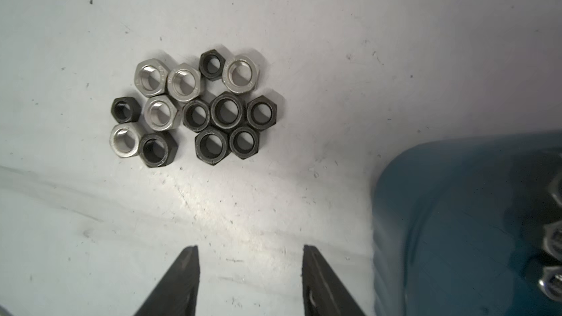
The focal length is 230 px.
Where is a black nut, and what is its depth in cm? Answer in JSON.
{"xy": [126, 108], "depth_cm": 17.1}
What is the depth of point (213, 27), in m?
0.159
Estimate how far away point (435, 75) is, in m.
0.146
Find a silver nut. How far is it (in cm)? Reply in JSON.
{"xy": [150, 77], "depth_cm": 16.4}
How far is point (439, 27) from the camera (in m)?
0.144
